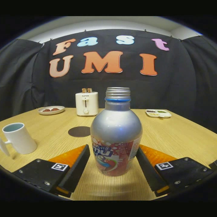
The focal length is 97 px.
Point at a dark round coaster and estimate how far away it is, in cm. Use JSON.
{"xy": [79, 131], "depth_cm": 36.3}
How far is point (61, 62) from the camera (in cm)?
77.1
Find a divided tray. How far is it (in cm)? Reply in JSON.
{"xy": [158, 113], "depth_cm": 58.4}
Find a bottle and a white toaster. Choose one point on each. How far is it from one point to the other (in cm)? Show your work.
Bottle: at (116, 132), depth ~ 10.0 cm
White toaster: at (86, 103), depth ~ 56.8 cm
Gap in the image plane ~ 15.9 cm
Depth gap = 56.8 - 10.0 = 46.8 cm
Total distance = sqrt(gap in the image plane**2 + depth gap**2) = sqrt(15.9**2 + 46.8**2) = 49.4 cm
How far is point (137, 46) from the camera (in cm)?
66.0
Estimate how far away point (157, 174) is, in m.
0.061
